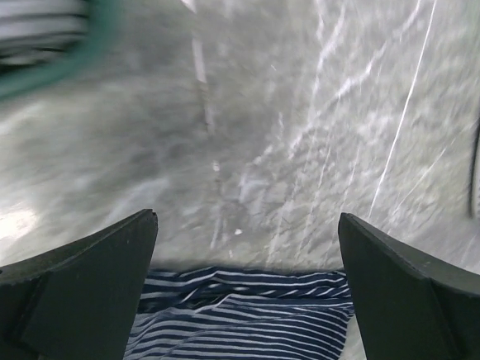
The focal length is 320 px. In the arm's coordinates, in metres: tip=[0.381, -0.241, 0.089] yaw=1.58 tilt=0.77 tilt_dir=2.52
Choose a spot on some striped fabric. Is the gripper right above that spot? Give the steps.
Striped fabric: at (205, 318)
Going straight down, the gripper lands at: (193, 178)
Gap right in the picture: about 0.002 m
Gap up in the picture: about -0.109 m
Picture right, in the arm's axes = (cos(yaw), sin(yaw)) = (cos(1.58), sin(1.58)) = (-0.009, 1.000)
Picture up, in the arm's axes = (-sin(yaw), cos(yaw)) = (-1.000, -0.009)
Move = gap right * picture right + gap up * picture up = 0.002 * (-0.009, 1.000) + (-0.109) * (-1.000, -0.009) = (0.109, 0.003) m
Target = tip + move = (0.381, -0.241) + (0.109, 0.003) = (0.490, -0.238) m
Distance to move = sqrt(0.109^2 + 0.003^2) = 0.109 m
Lined up (within 0.02 m)? 0.109 >= 0.02, so no
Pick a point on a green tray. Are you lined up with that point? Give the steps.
Green tray: at (19, 81)
Going straight down, the gripper lands at: (193, 178)
Gap right in the picture: about -0.085 m
Gap up in the picture: about 0.062 m
Picture right, in the arm's axes = (cos(yaw), sin(yaw)) = (cos(1.58), sin(1.58)) = (-0.009, 1.000)
Picture up, in the arm's axes = (-sin(yaw), cos(yaw)) = (-1.000, -0.009)
Move = gap right * picture right + gap up * picture up = -0.085 * (-0.009, 1.000) + 0.062 * (-1.000, -0.009) = (-0.061, -0.086) m
Target = tip + move = (0.381, -0.241) + (-0.061, -0.086) = (0.320, -0.327) m
Distance to move = sqrt((-0.061)^2 + (-0.086)^2) = 0.105 m
Lined up (within 0.02 m)? 0.105 >= 0.02, so no
